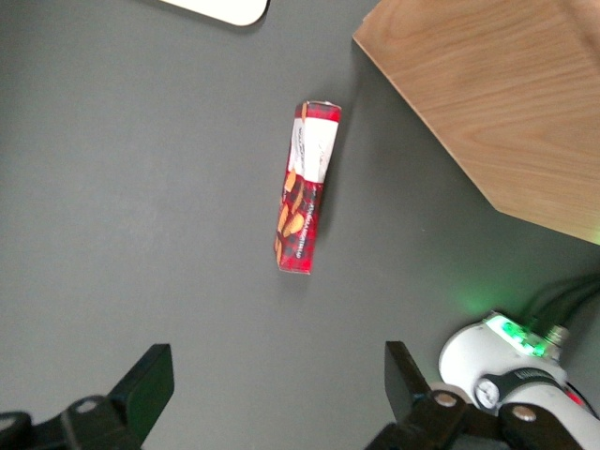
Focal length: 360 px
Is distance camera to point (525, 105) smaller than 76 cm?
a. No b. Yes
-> b. Yes
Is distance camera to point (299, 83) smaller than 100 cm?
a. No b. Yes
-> b. Yes
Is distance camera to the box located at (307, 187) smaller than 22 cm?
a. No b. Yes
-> a. No
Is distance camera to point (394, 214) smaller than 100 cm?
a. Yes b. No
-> a. Yes
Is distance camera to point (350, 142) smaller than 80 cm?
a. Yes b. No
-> a. Yes
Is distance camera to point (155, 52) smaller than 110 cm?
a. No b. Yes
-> b. Yes
